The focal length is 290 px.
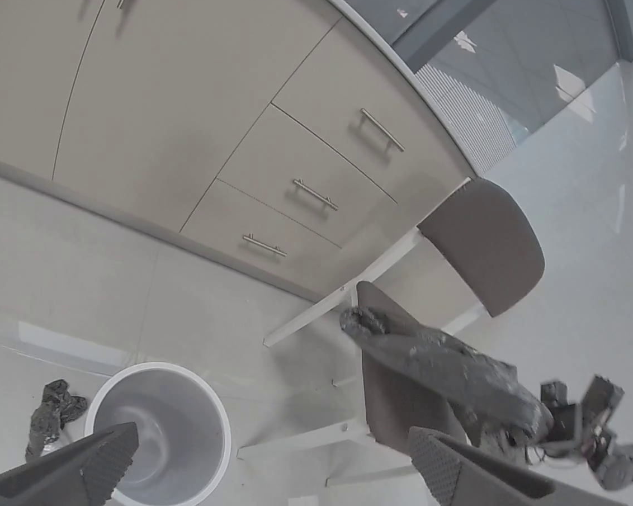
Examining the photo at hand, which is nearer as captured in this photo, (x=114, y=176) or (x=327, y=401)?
(x=114, y=176)

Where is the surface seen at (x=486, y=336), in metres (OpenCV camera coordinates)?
(0.779, 0.355, 1.202)

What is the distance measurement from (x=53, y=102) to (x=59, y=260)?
0.383 m

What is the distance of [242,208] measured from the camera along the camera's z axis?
2.455 ft

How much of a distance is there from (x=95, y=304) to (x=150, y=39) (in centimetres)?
59.9

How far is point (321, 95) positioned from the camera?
0.572 m

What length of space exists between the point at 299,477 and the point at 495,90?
1.653m

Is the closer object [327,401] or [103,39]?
[103,39]

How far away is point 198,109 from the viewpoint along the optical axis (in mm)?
537

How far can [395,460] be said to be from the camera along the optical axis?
1.035m

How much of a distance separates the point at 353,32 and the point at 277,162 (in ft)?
1.055

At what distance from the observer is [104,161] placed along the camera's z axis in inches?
21.82

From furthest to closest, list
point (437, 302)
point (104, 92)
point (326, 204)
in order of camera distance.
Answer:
point (437, 302) > point (326, 204) > point (104, 92)

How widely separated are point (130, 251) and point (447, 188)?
0.931 metres

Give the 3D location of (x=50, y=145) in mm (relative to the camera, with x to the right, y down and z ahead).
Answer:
(-595, -272, 479)

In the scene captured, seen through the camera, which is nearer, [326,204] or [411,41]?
[326,204]

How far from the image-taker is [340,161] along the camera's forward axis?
699 mm

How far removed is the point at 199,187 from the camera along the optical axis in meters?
0.675

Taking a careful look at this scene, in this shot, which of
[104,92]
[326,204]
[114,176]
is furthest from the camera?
[326,204]

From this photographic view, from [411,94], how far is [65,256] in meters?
0.913

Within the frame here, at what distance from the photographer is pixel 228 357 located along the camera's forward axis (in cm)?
77.7

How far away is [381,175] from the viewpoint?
0.746m

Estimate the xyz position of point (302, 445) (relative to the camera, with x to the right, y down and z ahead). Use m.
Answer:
(-0.018, 0.381, 0.501)
